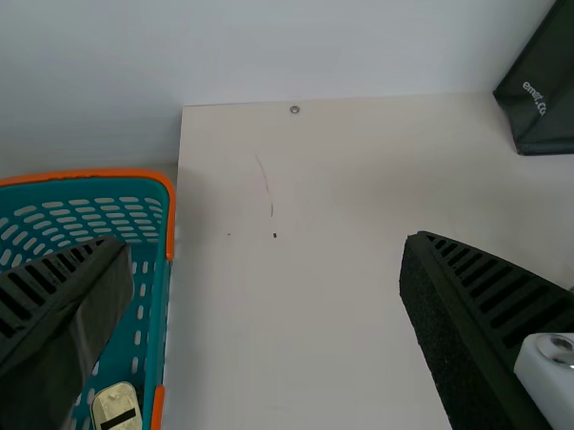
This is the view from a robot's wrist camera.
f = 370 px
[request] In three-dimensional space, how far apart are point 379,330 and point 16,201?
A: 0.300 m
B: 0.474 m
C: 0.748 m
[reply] B
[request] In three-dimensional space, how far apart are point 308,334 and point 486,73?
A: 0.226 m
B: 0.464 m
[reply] B
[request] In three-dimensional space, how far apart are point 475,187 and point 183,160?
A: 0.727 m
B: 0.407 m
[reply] B
